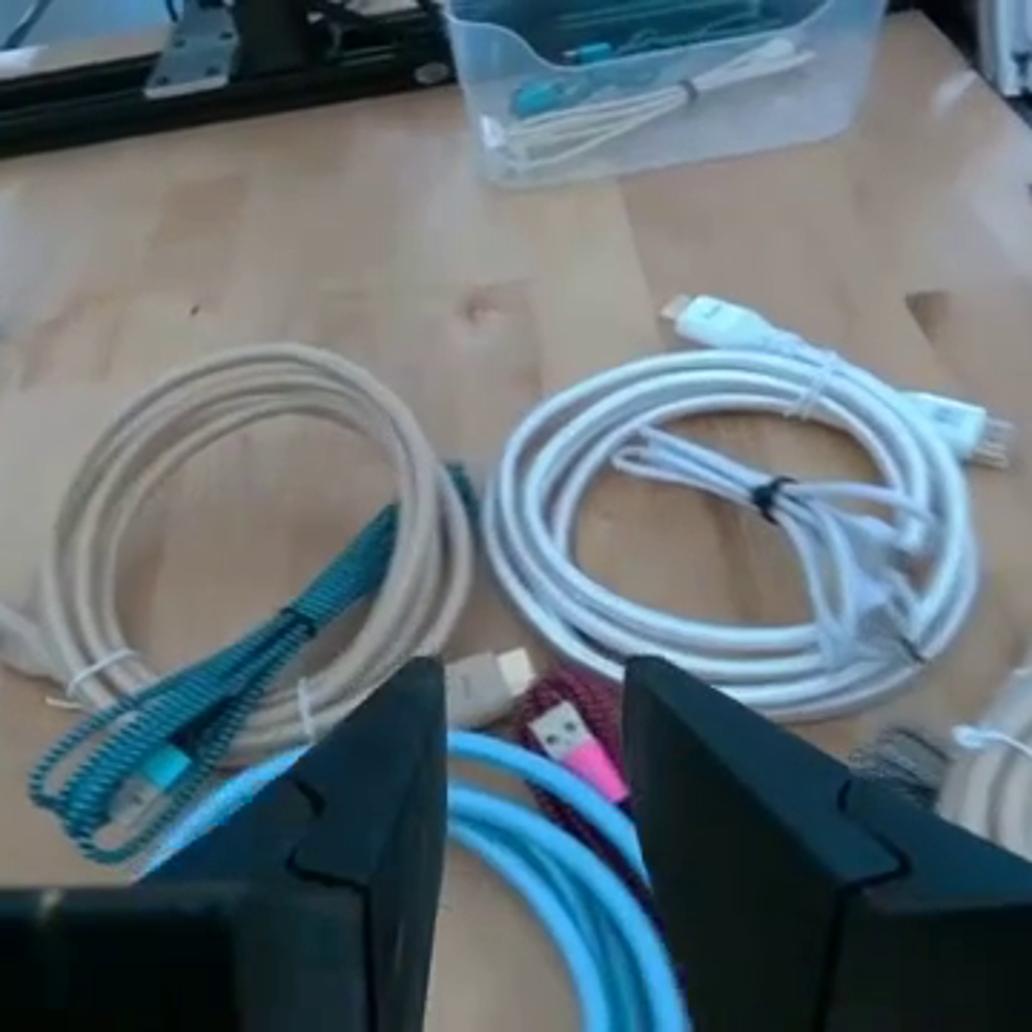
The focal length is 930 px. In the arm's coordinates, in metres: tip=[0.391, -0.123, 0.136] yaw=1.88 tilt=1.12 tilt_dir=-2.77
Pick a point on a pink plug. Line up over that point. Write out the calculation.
Pink plug: pixel (571, 752)
Where the gripper would land: below the picture
Error right in the picture ≈ 0.008 m
Error up in the picture ≈ 0.061 m
Picture right, in the arm's axes = (cos(yaw), sin(yaw)) = (cos(1.88), sin(1.88)) = (-0.304, 0.953)
Picture up, in the arm's axes = (-sin(yaw), cos(yaw)) = (-0.953, -0.304)
Move = error right × picture right + error up × picture up = 0.008 × (-0.304, 0.953) + 0.061 × (-0.953, -0.304) = (-0.061, -0.011) m
New position = tip + move = (0.391, -0.123) + (-0.061, -0.011) = (0.330, -0.134) m
Length of the move = √((-0.061)² + (-0.011)²) = 0.062 m
Lined up to begin with (within 0.02 m)? 0.062 ≥ 0.02, so no
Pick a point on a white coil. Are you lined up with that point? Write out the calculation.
White coil: pixel (752, 531)
Where the gripper would land: below the picture
Error right in the picture ≈ 0.071 m
Error up in the picture ≈ 0.141 m
Picture right, in the arm's axes = (cos(yaw), sin(yaw)) = (cos(1.88), sin(1.88)) = (-0.304, 0.953)
Picture up, in the arm's axes = (-sin(yaw), cos(yaw)) = (-0.953, -0.304)
Move = error right × picture right + error up × picture up = 0.071 × (-0.304, 0.953) + 0.141 × (-0.953, -0.304) = (-0.156, 0.025) m
New position = tip + move = (0.391, -0.123) + (-0.156, 0.025) = (0.235, -0.098) m
Length of the move = √((-0.156)² + 0.025²) = 0.158 m
Lined up (within 0.02 m)? 0.158 ≥ 0.02, so no
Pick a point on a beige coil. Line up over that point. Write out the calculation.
Beige coil: pixel (250, 531)
Where the gripper would land: below the picture
Error right in the picture ≈ -0.096 m
Error up in the picture ≈ 0.165 m
Picture right, in the arm's axes = (cos(yaw), sin(yaw)) = (cos(1.88), sin(1.88)) = (-0.304, 0.953)
Picture up, in the arm's axes = (-sin(yaw), cos(yaw)) = (-0.953, -0.304)
Move = error right × picture right + error up × picture up = -0.096 × (-0.304, 0.953) + 0.165 × (-0.953, -0.304) = (-0.128, -0.142) m
New position = tip + move = (0.391, -0.123) + (-0.128, -0.142) = (0.263, -0.265) m
Length of the move = √((-0.128)² + (-0.142)²) = 0.191 m
Lined up to begin with (within 0.02 m)? 0.191 ≥ 0.02, so no
